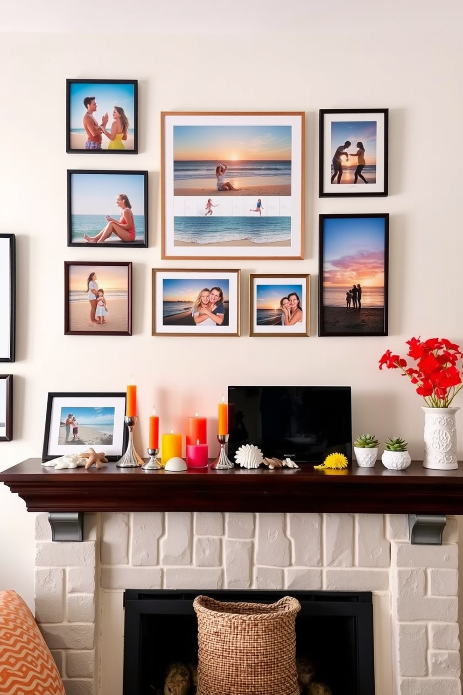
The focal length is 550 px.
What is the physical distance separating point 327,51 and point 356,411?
4.28 feet

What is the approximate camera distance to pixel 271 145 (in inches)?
77.7

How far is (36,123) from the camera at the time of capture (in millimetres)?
1988

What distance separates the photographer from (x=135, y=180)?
197 centimetres

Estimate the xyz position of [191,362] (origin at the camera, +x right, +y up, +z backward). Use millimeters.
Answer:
(-146, -55, -1982)

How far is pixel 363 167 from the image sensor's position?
1973 millimetres

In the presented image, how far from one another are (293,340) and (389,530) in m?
0.73

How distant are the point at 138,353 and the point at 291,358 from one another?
0.55m

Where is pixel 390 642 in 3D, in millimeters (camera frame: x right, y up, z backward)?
(540, -1000, -1854)

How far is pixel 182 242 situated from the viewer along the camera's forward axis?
1978 millimetres

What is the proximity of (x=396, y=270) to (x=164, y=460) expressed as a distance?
106cm

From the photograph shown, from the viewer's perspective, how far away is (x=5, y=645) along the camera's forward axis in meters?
1.52

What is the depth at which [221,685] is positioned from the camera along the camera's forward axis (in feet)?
5.47

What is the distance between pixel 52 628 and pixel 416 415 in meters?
1.45

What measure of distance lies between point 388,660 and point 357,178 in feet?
5.47

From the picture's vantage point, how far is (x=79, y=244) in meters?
1.97

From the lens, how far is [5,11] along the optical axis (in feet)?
6.18

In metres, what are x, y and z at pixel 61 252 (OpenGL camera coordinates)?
(-0.62, 0.35, -1.99)
